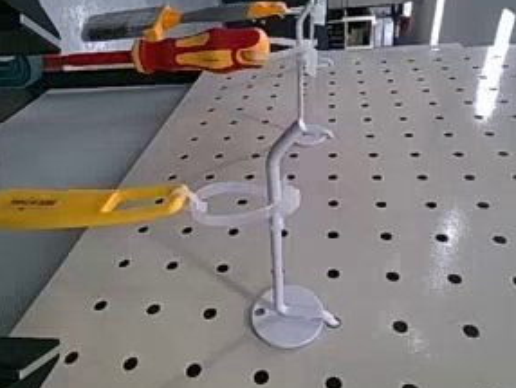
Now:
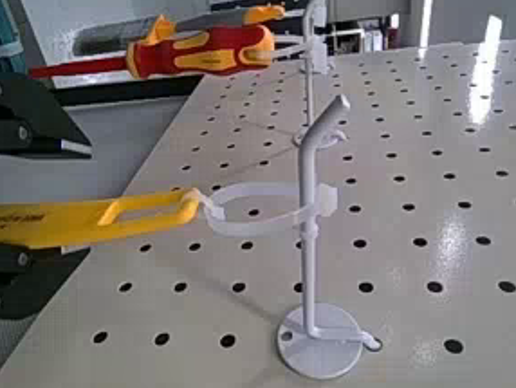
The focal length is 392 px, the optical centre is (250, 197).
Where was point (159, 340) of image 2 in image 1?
[151, 310]
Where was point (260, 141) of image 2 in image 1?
[254, 134]
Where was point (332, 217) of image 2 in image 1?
[312, 210]
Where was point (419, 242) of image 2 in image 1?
[385, 236]
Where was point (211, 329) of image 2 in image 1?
[196, 303]
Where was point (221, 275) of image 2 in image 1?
[208, 257]
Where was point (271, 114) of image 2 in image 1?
[267, 108]
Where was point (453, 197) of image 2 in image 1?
[422, 197]
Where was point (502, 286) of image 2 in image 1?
[450, 278]
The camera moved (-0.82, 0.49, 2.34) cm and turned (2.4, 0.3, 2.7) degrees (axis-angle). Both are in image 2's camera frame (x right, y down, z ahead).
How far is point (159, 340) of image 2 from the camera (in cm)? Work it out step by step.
Same point in image 1: (151, 310)
Lens distortion: small
With the camera's turn undone = (151, 310) rotated by (-2.4, -0.3, -2.7) degrees = (153, 333)
Disparity in y = 333 − 340 = -7 px, too small to triangulate
Estimated depth ≈ 16.8 cm
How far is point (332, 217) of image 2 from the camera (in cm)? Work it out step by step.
Same point in image 1: (312, 210)
Lens distortion: small
With the camera's turn undone = (312, 210) rotated by (-2.4, -0.3, -2.7) degrees = (311, 224)
Disparity in x = 311 − 332 = -21 px
Pixels from centre = 311 − 250 = 61 px
Depth = (focal length × move right − pixels from centre × move ahead) ÷ disparity = (392 × (-0.82) − 61 × 2.34) ÷ (-21) = (-321.44 − 142.74) ÷ (-21) = -464.18 ÷ (-21) = 22.1 cm
